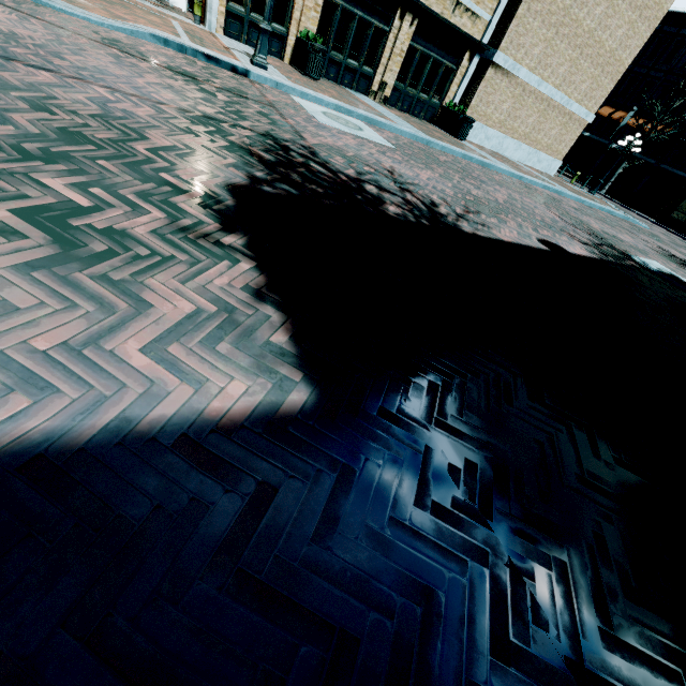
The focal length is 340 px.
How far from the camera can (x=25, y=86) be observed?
315cm

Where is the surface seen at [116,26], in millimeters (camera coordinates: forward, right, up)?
(6426, -4247, 5934)

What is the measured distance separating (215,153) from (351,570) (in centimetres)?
395

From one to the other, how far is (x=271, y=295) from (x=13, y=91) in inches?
125

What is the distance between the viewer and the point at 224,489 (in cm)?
122

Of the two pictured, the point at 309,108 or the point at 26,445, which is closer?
the point at 26,445

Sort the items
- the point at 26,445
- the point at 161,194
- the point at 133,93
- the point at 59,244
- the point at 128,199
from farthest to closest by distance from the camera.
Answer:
the point at 133,93 > the point at 161,194 > the point at 128,199 > the point at 59,244 > the point at 26,445

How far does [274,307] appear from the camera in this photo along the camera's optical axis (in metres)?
2.08

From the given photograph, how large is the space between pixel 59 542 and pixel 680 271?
48.8 feet

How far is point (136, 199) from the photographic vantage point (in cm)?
240

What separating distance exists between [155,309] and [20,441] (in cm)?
79

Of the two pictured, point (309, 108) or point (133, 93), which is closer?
point (133, 93)

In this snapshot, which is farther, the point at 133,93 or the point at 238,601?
the point at 133,93

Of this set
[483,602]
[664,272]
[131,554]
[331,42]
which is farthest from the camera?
[331,42]

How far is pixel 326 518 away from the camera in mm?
1271

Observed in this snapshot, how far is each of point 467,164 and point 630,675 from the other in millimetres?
12388

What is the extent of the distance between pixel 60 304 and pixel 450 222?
15.6 feet

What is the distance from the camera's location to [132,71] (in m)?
4.81

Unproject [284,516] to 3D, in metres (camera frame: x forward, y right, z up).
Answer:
(1.22, -0.21, -0.62)

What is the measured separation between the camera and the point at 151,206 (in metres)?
2.41

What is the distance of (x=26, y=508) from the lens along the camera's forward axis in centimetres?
99

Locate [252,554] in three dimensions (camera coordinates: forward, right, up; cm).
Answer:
(110, -29, -68)

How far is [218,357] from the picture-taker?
1.64 m
